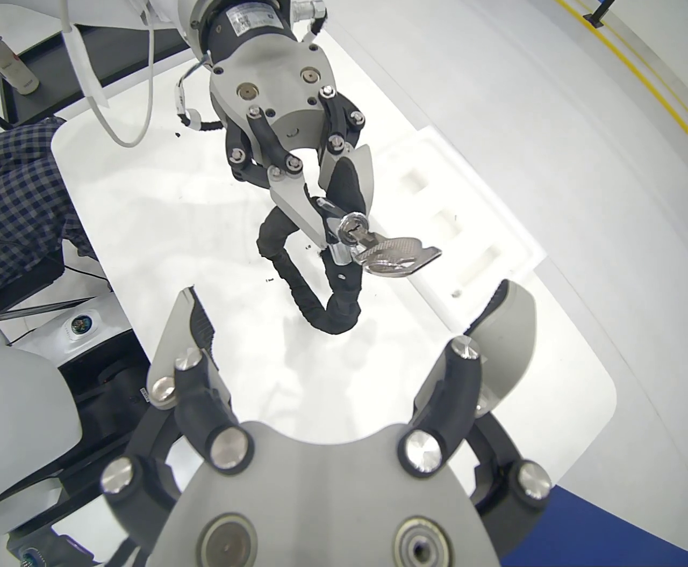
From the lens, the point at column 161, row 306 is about 385 millimeters away.
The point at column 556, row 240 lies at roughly 1148 millimeters from the camera.
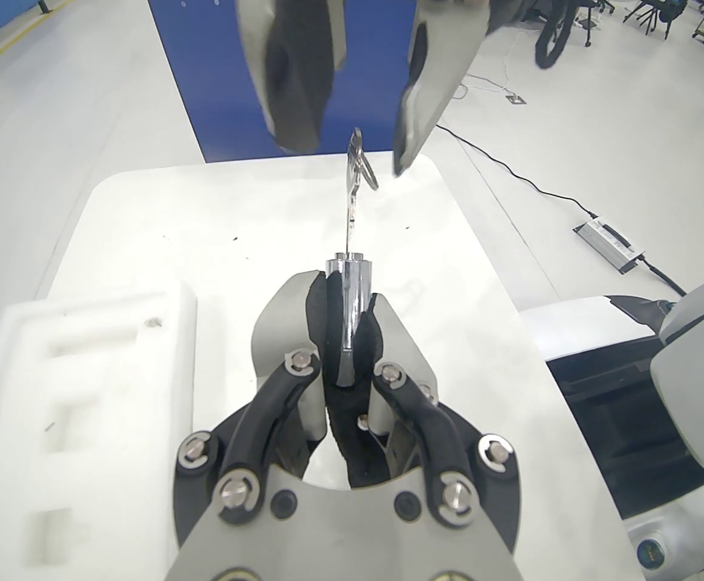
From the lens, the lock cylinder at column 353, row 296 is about 113 millimeters away.
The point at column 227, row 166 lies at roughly 512 millimeters from the camera.
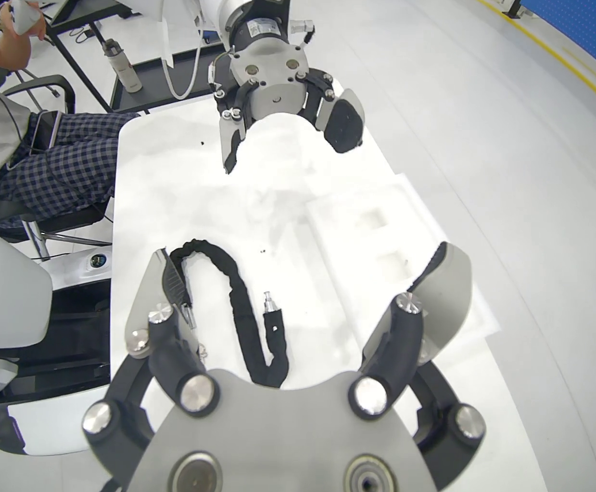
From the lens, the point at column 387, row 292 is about 369 millimeters away.
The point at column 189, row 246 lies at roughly 422 millimeters from the camera.
